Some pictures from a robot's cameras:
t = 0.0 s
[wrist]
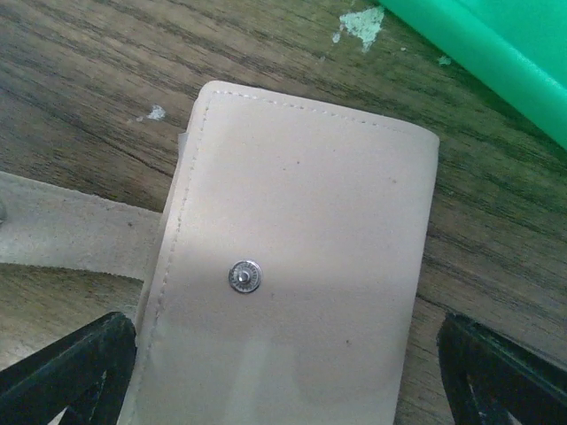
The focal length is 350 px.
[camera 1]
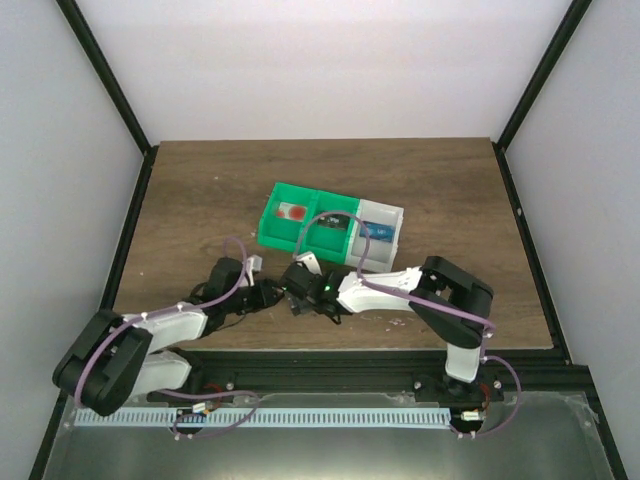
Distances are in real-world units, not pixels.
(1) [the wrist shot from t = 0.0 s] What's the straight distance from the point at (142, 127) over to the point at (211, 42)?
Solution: roughly 3.8 centimetres
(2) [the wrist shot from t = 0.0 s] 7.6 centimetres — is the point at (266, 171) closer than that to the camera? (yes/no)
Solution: no
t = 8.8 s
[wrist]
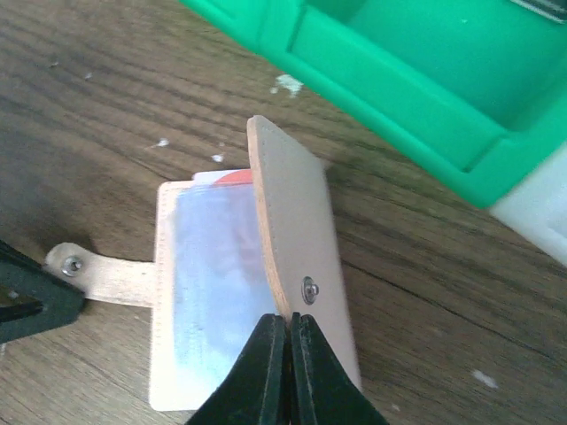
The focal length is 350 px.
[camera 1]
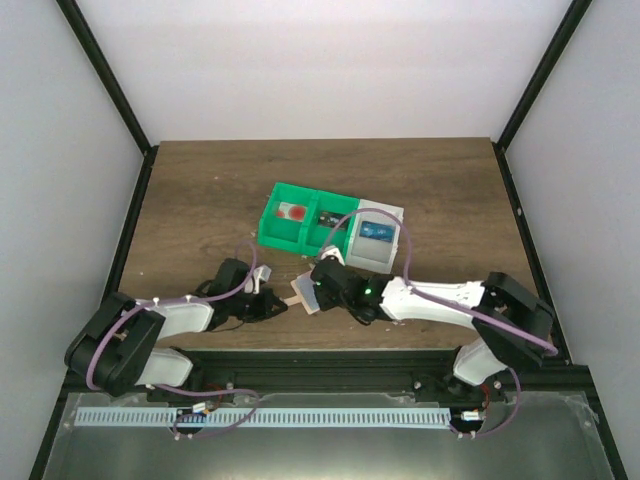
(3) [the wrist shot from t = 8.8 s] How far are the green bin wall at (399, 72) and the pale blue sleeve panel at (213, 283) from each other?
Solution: roughly 11.8 centimetres
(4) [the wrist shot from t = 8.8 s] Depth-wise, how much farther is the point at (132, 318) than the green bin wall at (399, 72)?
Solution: roughly 3.6 centimetres
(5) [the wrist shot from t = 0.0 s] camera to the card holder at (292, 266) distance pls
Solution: roughly 9.4 centimetres
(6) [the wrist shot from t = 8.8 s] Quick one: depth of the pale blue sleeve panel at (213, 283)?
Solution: roughly 15.8 centimetres
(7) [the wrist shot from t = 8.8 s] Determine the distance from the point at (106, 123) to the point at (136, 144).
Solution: roughly 2.4 centimetres
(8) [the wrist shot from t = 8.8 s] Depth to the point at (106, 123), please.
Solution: roughly 19.5 centimetres
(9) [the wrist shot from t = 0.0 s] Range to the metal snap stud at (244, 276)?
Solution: roughly 9.3 centimetres
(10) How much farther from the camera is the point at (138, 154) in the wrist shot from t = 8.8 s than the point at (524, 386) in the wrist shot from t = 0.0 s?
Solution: 12.6 centimetres
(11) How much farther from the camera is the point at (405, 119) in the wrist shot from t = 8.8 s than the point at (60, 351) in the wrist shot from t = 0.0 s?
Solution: 6.5 centimetres
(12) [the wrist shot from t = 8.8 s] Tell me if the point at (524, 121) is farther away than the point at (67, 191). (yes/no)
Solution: no
